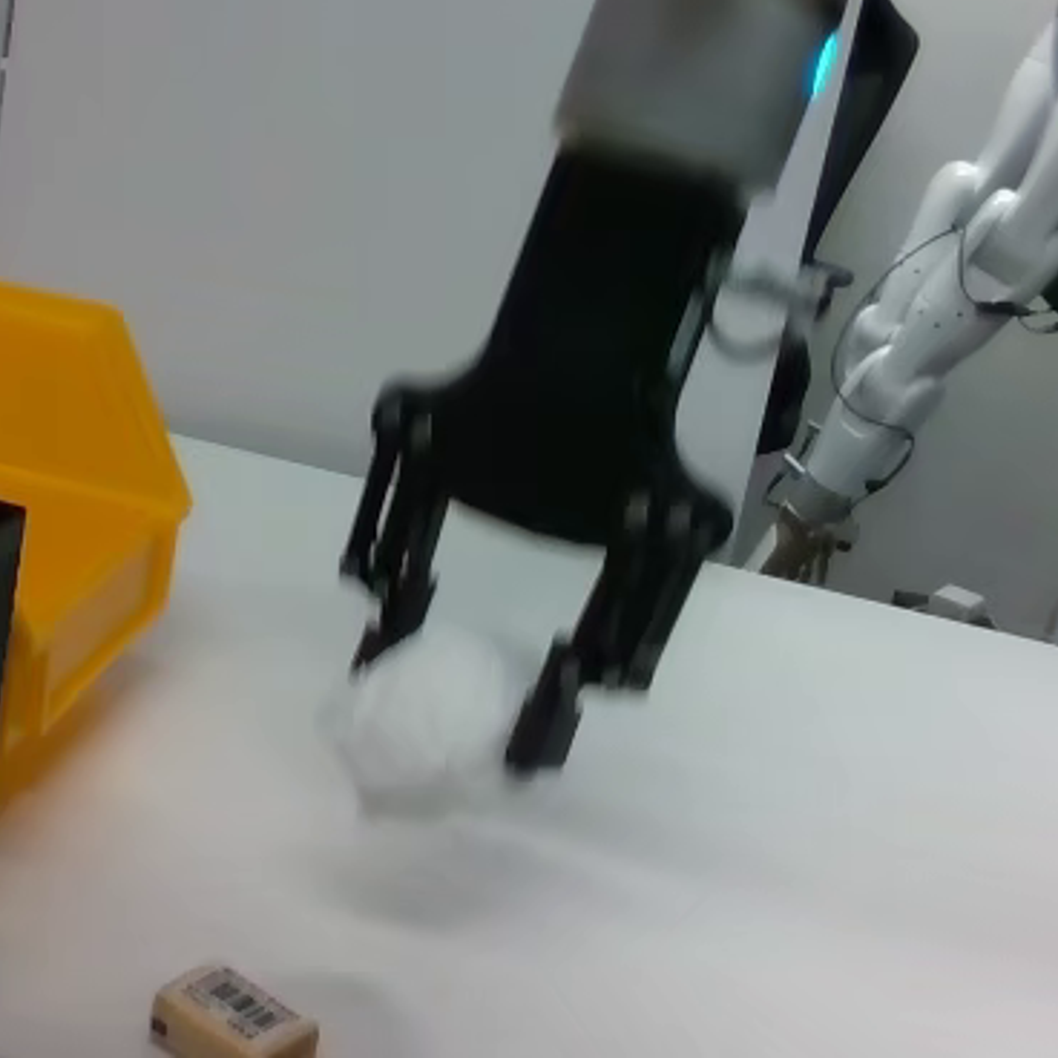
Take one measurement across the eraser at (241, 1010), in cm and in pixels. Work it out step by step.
Actual size ≈ 3.1 cm
Edges: (153, 1010), (291, 1010)
Size in pixels = 291 - 153 = 138 px
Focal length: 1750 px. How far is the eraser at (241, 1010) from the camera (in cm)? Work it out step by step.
Depth = focal length * actual size / size in pixels = 1750 * 3.1 / 138 = 39.3 cm
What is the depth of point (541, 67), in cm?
82.9
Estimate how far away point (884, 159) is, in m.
2.609
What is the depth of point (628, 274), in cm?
40.3
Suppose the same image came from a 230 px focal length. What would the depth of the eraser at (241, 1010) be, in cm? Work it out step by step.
Depth = focal length * actual size / size in pixels = 230 * 3.1 / 138 = 5.2 cm
